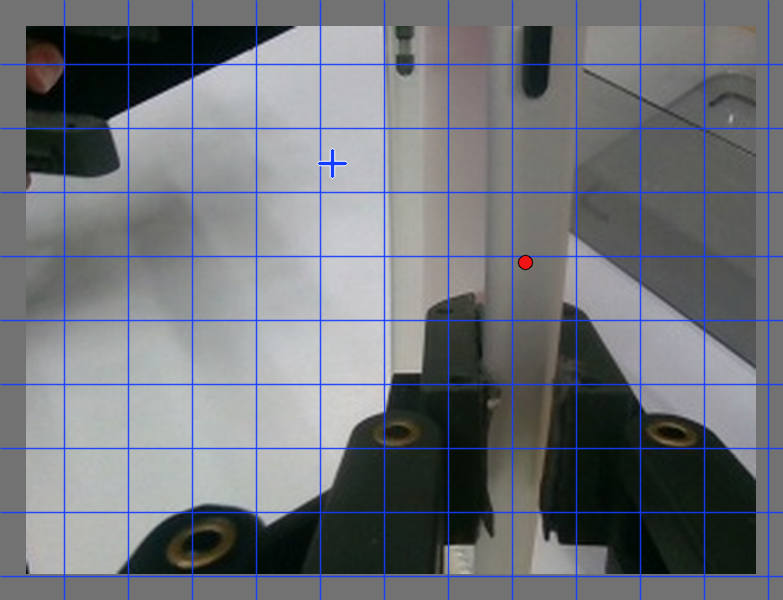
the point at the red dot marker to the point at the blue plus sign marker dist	32cm
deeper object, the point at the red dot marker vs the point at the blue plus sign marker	the point at the blue plus sign marker
